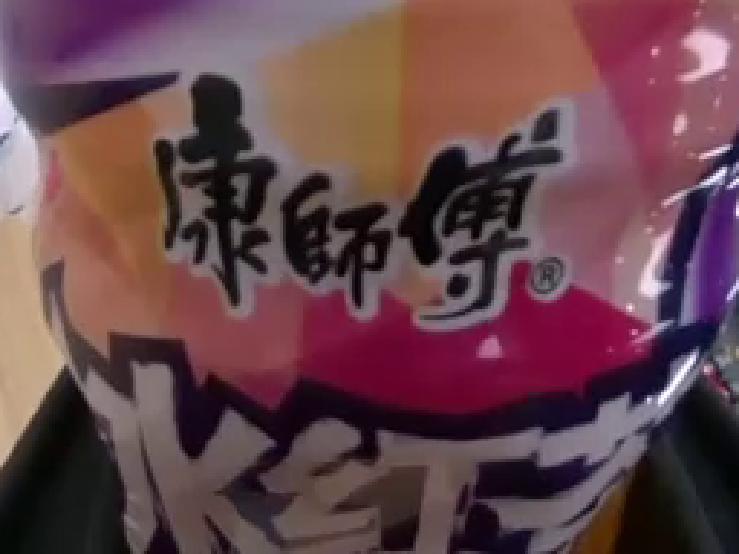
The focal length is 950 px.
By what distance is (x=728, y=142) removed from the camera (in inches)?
2.54

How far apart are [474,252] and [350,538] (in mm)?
26

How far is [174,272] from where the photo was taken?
0.063 m

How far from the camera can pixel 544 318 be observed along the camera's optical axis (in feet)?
0.215

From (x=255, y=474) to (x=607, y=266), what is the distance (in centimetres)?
3.0

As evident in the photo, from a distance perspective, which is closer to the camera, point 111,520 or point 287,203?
point 287,203

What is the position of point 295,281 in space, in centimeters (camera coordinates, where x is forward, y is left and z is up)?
(6.2, 0.5, 0.0)

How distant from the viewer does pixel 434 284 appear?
63 mm

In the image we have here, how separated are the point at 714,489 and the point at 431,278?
4.4cm

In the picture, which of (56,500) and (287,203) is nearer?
(287,203)

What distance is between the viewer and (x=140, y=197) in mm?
62

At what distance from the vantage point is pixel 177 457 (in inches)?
2.79

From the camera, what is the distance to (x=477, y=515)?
0.073m

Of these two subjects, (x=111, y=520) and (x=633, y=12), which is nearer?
(x=633, y=12)

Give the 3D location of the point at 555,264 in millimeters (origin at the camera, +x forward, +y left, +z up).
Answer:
(64, -12, 1)

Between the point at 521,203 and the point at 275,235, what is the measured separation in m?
0.016

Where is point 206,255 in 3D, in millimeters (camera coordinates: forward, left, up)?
(62, 11, 1)

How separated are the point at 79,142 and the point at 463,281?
2.7 cm

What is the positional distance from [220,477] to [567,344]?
0.091 ft

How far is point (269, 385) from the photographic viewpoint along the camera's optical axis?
66mm

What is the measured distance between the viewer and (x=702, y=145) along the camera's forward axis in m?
0.063
